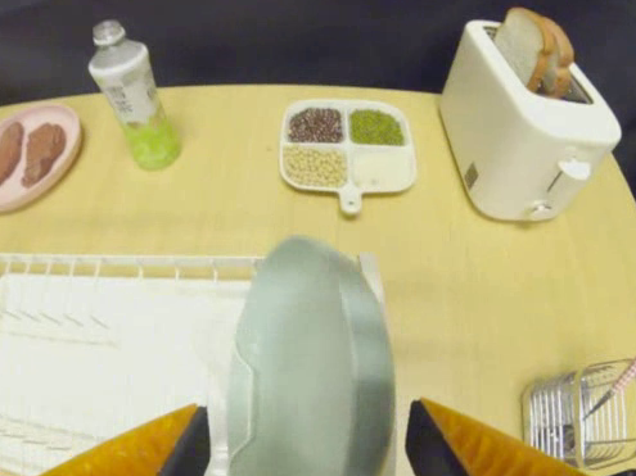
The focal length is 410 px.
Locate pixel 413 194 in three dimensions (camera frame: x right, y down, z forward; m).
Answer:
(0.111, -0.059, 0.472)

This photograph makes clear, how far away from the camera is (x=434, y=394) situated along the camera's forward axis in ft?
1.131

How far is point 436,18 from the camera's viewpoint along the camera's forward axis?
52.4 centimetres

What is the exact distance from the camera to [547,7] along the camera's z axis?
18.49 inches

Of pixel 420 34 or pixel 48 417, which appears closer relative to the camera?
pixel 48 417

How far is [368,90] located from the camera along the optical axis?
595 millimetres

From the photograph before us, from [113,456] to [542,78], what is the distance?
45.9 cm

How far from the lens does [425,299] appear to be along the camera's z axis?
0.399 meters

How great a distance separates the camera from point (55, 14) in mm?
459

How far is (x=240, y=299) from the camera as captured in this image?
1.259 ft

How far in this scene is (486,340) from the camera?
14.78 inches

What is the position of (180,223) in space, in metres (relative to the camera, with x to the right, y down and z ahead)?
(-0.150, -0.019, 0.437)

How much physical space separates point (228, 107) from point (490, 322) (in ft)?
1.539

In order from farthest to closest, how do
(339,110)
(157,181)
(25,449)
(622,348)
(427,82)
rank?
1. (427,82)
2. (339,110)
3. (157,181)
4. (622,348)
5. (25,449)

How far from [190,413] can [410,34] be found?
63.4cm

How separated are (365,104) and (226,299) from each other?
357 millimetres

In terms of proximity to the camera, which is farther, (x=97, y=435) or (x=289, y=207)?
(x=289, y=207)
